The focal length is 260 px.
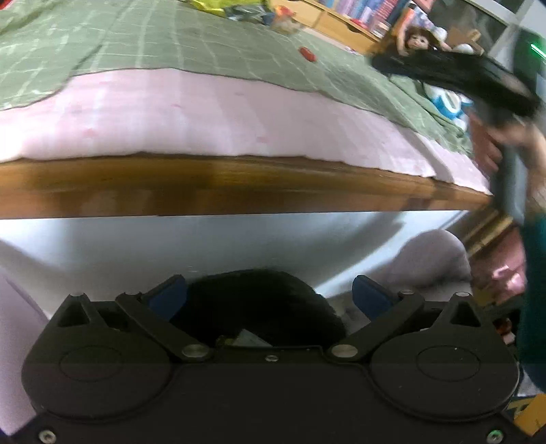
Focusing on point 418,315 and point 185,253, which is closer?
point 418,315

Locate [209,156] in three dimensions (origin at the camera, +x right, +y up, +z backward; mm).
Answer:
(-29, 29, -119)

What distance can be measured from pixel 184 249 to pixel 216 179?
0.477 feet

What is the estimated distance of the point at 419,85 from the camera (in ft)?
1.805

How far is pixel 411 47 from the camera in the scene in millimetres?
565

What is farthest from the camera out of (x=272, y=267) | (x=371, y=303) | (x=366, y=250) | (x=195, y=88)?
(x=366, y=250)

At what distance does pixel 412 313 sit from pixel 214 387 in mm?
66

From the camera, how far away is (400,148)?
0.228 meters

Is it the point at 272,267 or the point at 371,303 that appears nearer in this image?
the point at 371,303

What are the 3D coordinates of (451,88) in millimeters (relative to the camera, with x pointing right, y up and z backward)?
(157, 111, -160)

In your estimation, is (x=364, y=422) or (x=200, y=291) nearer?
(x=364, y=422)

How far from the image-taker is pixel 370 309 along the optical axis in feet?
0.360

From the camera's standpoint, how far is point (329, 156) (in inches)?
6.21

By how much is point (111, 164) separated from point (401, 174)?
0.720ft

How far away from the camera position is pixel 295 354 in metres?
0.058

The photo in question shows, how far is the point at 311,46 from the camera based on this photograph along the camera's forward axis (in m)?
0.357

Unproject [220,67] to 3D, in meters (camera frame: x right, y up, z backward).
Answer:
(-0.037, 0.112, -0.168)

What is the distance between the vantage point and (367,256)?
0.553m

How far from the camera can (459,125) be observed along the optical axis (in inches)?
21.33

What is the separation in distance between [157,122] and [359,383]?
0.418ft

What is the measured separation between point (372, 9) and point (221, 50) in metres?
0.759

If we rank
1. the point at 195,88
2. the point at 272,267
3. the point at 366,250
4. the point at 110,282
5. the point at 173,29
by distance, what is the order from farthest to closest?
the point at 366,250 > the point at 272,267 > the point at 110,282 > the point at 173,29 > the point at 195,88

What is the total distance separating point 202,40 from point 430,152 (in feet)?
0.989
